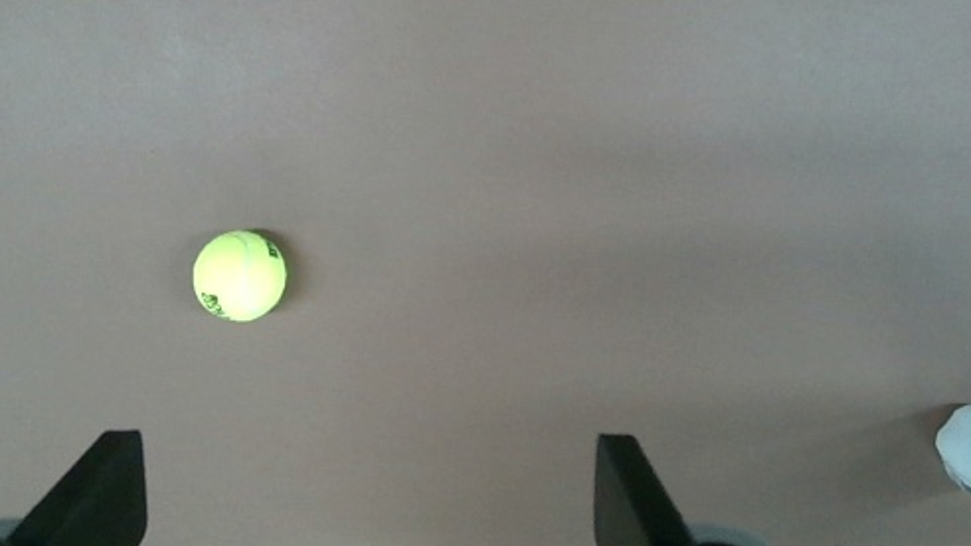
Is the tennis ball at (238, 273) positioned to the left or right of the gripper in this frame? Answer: Left!
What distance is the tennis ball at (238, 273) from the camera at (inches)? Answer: 21.9 inches, roughly.
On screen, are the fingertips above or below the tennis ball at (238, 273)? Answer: In the picture, the fingertips are below the tennis ball at (238, 273).
